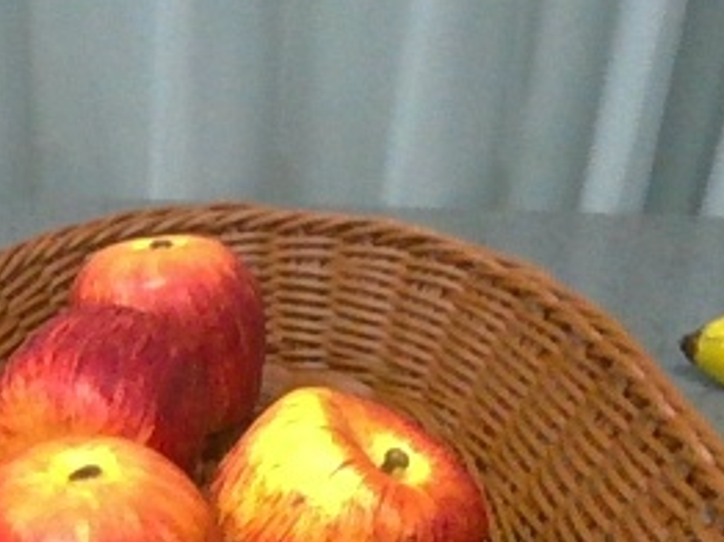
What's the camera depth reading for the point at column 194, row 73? about 25.1 inches
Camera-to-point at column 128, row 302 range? about 13.5 inches
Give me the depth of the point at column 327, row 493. about 10.1 inches
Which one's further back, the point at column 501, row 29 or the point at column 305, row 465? the point at column 501, row 29
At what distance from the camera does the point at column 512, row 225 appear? about 26.4 inches
